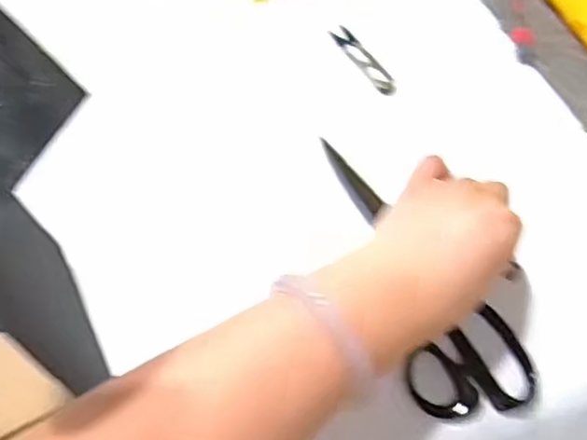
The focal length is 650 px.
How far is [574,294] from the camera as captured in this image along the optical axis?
1.485 feet

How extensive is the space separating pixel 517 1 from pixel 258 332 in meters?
0.452

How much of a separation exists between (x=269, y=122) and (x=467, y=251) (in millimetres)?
230

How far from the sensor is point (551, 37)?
1.907 ft

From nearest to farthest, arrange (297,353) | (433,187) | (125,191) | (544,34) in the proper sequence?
(297,353) < (433,187) < (125,191) < (544,34)

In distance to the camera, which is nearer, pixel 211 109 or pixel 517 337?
pixel 517 337

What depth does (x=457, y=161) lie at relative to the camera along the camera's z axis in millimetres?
519

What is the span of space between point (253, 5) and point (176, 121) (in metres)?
0.185

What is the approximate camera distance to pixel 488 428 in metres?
0.411

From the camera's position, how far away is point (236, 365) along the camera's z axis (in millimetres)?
310

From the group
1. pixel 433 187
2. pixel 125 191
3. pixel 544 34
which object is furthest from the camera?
pixel 544 34

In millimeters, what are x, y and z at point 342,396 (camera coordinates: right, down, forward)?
(24, 88, 322)

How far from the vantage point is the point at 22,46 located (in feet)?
0.773

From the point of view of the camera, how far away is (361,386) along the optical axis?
32.7cm

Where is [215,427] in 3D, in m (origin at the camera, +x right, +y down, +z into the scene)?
(-0.035, 0.093, 0.293)

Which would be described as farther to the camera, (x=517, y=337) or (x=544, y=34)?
(x=544, y=34)

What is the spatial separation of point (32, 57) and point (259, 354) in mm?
166

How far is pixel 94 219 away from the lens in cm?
48.9

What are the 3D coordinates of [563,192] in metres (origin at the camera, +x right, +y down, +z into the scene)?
(0.207, -0.021, 0.494)

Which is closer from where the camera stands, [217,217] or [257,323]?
[257,323]

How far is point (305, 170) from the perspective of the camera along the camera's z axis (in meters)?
0.528

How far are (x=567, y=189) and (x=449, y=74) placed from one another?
153mm

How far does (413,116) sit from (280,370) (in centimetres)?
30.5
